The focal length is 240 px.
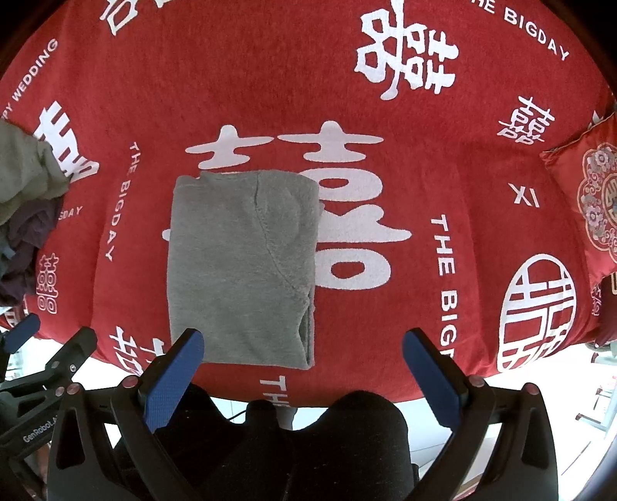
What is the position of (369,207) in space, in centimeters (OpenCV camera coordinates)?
(10.0, -8.3, 34.3)

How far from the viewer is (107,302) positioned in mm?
358

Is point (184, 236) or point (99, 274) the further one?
point (99, 274)

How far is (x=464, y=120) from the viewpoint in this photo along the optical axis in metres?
0.32

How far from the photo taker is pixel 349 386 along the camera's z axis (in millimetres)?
310

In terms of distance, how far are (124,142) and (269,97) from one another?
36.4 cm

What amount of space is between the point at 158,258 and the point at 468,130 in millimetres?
641

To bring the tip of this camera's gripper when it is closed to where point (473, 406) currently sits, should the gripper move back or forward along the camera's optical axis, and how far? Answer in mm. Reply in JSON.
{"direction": "back", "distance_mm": 76}

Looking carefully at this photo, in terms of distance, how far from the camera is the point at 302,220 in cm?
28.4

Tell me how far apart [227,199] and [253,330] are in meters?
0.18

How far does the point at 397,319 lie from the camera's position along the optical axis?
0.31 m

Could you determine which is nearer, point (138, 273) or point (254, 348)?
point (254, 348)

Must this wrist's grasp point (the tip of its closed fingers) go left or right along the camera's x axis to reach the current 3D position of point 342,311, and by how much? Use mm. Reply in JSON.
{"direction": "right", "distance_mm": 53}

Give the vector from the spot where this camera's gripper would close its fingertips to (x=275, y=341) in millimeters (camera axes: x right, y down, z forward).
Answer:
(-34, 58, 144)

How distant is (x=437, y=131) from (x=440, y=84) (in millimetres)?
108

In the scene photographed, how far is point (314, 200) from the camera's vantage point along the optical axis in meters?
0.29

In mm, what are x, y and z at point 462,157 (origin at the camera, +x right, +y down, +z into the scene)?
(335, -220, 378)

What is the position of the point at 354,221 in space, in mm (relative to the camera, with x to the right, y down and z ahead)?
(76, -61, 339)

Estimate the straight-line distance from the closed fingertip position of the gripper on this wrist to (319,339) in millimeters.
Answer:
198

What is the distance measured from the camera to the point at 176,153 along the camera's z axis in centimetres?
40.5

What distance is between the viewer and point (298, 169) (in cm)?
36.5

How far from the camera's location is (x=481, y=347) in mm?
309

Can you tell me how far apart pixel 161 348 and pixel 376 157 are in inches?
19.36

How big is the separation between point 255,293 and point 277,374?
0.439 feet
